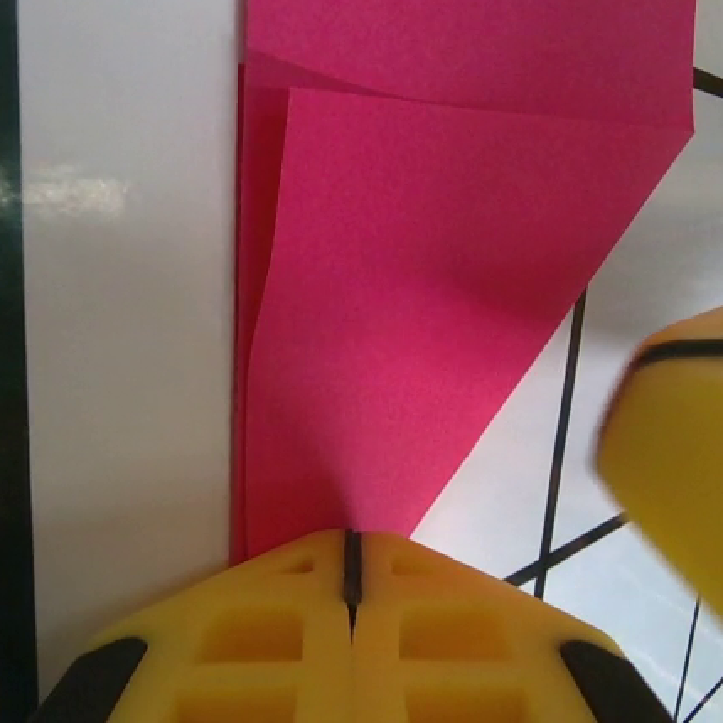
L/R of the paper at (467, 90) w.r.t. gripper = Right.
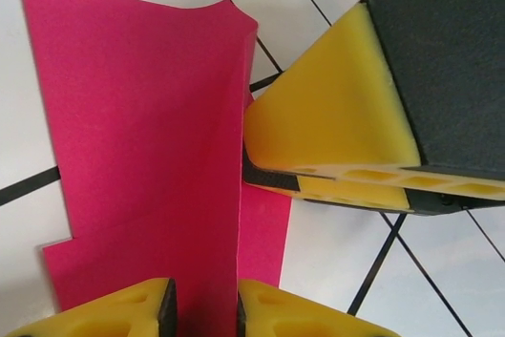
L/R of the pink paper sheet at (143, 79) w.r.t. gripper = Left.
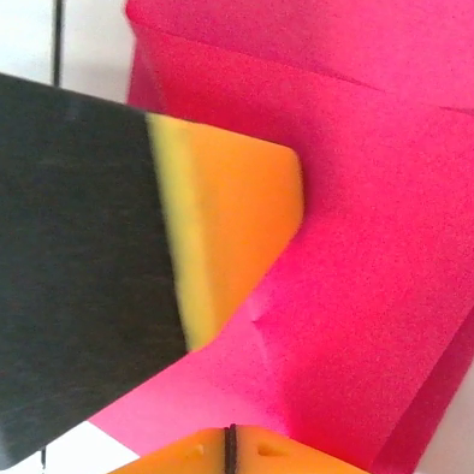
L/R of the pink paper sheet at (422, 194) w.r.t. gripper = Right.
